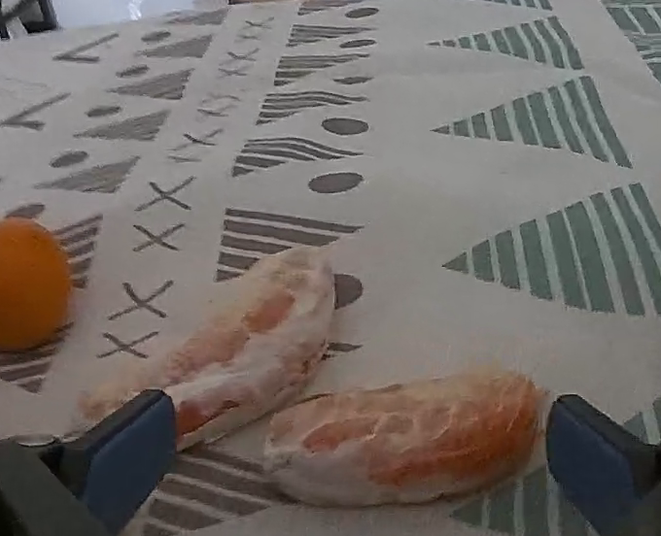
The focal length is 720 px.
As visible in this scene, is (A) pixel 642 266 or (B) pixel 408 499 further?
(A) pixel 642 266

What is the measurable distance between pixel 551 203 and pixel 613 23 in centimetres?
17.7

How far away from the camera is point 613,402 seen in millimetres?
177

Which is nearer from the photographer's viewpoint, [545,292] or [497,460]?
[497,460]

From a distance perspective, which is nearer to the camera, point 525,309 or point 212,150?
point 525,309

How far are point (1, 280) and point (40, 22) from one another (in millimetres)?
1789

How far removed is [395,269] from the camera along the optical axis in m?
0.23

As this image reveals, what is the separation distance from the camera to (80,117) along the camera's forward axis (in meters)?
0.35

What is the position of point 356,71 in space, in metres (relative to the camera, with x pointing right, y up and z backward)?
(0.012, 0.096, -0.345)

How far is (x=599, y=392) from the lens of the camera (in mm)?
180

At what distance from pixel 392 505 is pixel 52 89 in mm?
325

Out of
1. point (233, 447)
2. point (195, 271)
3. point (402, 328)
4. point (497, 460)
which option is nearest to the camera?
point (497, 460)

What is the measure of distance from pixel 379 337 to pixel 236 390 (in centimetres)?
4.6

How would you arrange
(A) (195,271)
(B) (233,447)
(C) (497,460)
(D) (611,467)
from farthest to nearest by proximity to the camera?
(A) (195,271) → (B) (233,447) → (C) (497,460) → (D) (611,467)

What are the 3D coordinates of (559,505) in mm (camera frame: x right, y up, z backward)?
(53, -56, -158)

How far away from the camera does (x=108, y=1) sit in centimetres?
157.3

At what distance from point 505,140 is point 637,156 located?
5.2cm

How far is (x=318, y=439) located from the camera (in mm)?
166

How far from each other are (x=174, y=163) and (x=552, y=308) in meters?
0.16

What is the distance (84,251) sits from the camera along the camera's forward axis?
258mm

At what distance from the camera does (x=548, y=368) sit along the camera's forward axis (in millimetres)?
190

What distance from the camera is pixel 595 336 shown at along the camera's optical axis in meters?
0.19

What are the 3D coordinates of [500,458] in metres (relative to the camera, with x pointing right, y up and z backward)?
(0.039, -0.045, -0.161)
